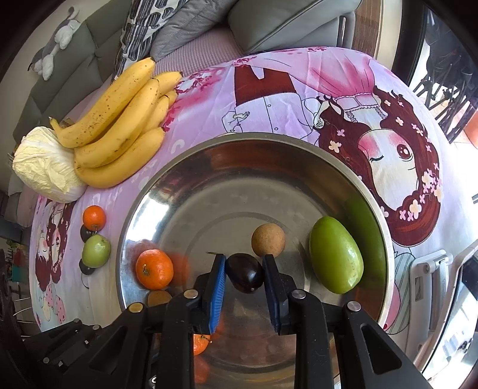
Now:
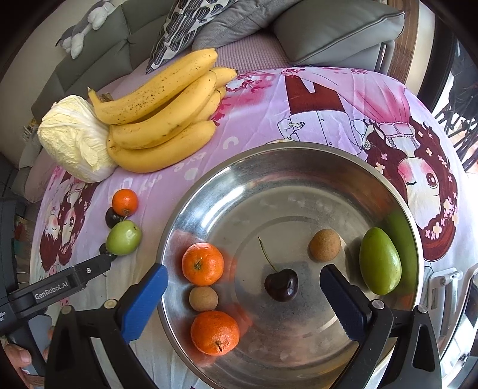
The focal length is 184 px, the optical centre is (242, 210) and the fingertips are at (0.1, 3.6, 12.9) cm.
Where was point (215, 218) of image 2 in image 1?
[163, 224]
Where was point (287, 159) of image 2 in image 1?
[224, 154]
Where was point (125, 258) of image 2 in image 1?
[101, 269]
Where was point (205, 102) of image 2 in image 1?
[149, 111]
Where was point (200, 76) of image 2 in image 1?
[141, 87]
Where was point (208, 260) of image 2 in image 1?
[154, 265]
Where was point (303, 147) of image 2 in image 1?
[238, 139]
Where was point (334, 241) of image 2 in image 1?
[273, 236]
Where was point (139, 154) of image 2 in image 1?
[101, 170]
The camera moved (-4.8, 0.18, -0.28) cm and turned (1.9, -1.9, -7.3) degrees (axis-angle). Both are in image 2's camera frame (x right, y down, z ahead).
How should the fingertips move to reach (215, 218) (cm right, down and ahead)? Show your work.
Same point in image 1: (163, 224)
Lens distortion: too large to triangulate
Estimated depth: about 17.9 cm
Right of the camera = (x - centre x) * depth / focal length = (215 - 242) * 17.9 / 184 = -2.6 cm
Down from the camera = (y - centre y) * depth / focal length = (218 - 210) * 17.9 / 184 = 0.8 cm
Offset = (right, down, depth) - fingertips = (-2.6, 0.8, 17.9) - (0.1, 3.6, 12.9) = (-2.7, -2.8, 5.0) cm
Between the fingers? no
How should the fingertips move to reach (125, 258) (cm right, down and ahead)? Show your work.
Same point in image 1: (101, 269)
Lens distortion: too large to triangulate
Estimated depth: about 19.5 cm
Right of the camera: about -15.0 cm
Down from the camera: about 6.0 cm
Offset = (right, down, depth) - fingertips = (-15.0, 6.0, 19.5) - (0.1, 3.6, 12.9) = (-15.1, 2.4, 6.6) cm
Between the fingers? no
